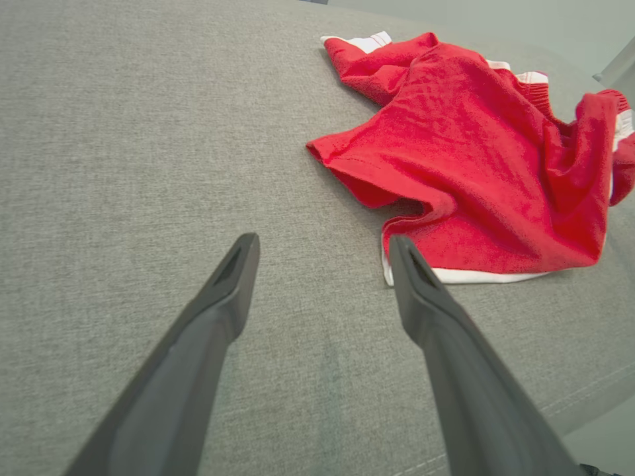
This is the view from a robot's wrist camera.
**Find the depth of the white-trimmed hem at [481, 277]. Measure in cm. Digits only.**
20.0

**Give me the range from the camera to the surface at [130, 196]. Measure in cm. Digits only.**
16.3

